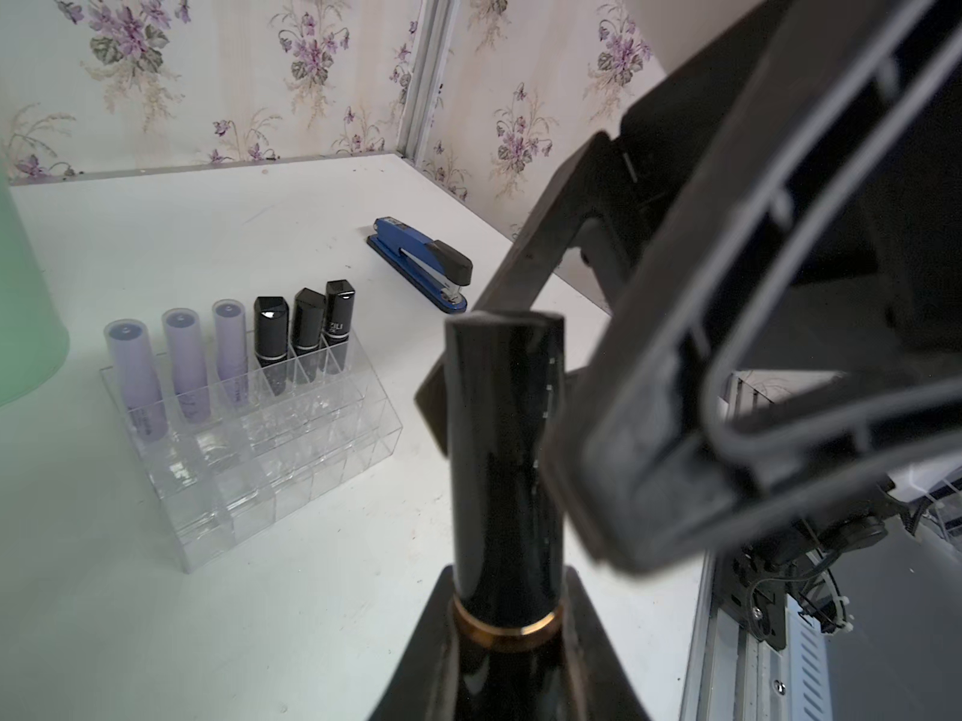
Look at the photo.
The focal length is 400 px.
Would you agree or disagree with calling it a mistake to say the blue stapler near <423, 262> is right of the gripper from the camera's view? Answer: Agree
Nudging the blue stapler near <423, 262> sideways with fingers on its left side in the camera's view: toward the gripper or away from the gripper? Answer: Toward the gripper
